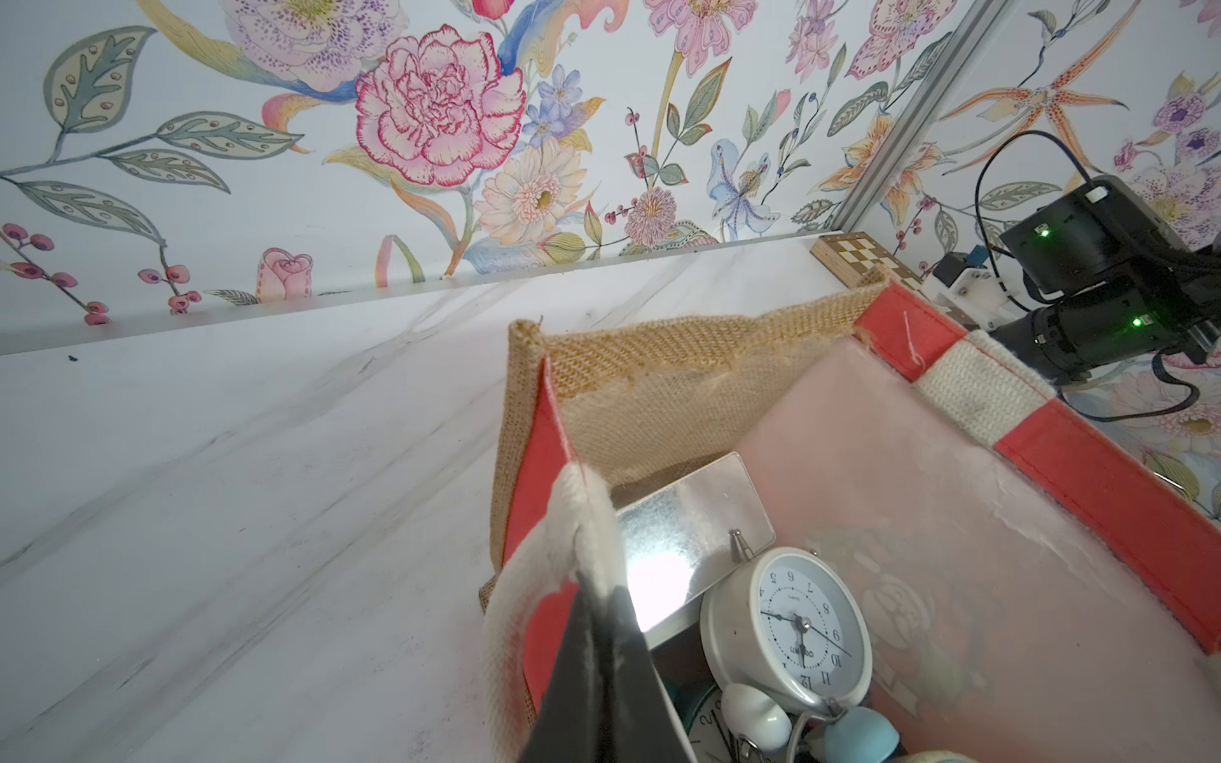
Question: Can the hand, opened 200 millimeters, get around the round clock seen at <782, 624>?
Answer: Yes

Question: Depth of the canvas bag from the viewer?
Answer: About 181 millimeters

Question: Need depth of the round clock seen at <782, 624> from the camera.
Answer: About 214 millimeters

